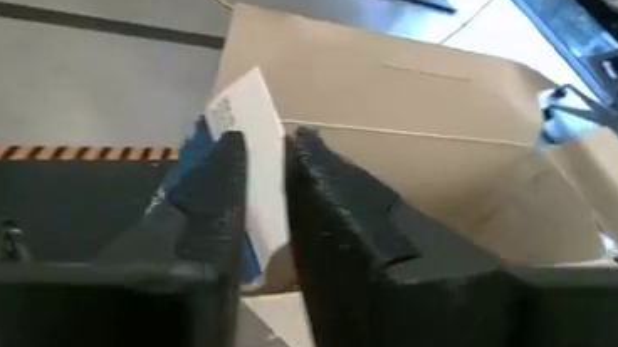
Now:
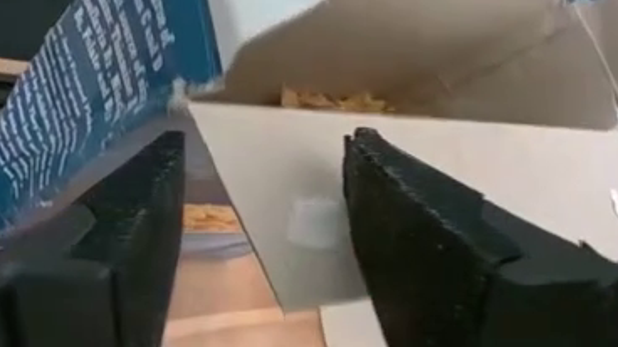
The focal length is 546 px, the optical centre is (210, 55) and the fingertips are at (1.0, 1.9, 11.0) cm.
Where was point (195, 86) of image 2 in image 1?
[245, 284]
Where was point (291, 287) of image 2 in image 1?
out of view
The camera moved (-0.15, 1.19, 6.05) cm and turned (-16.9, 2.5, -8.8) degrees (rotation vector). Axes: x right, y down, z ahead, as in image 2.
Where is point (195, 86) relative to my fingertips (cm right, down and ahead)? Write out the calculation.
Match in image 1: (245, 284)
Lens distortion: small, but the parallax is too slight for a reliable depth
Depth: about 11.1 cm
Right of the camera = (x - centre x) * depth / focal length = (195 - 210) * 11.1 / 546 = -0.3 cm
Down from the camera = (y - centre y) * depth / focal length = (86 - 55) * 11.1 / 546 = 0.6 cm
From the fingertips = (right, down, depth) - fingertips = (-0.3, 0.6, 11.1) - (1.0, 1.9, 11.0) = (-1.3, -1.3, 0.1) cm
If I closed now, would that point be between the fingertips? maybe
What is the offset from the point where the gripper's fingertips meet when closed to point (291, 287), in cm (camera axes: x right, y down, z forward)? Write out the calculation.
Match in image 1: out of view, so can't triangulate
Depth: about 9.9 cm
Right of the camera = (x - centre x) * depth / focal length = (291 - 210) * 9.9 / 546 = 1.5 cm
Down from the camera = (y - centre y) * depth / focal length = (287 - 55) * 9.9 / 546 = 4.2 cm
From the fingertips = (right, down, depth) - fingertips = (1.5, 4.2, 9.9) - (1.0, 1.9, 11.0) = (0.5, 2.3, -1.1) cm
If I closed now, would that point be between the fingertips? no
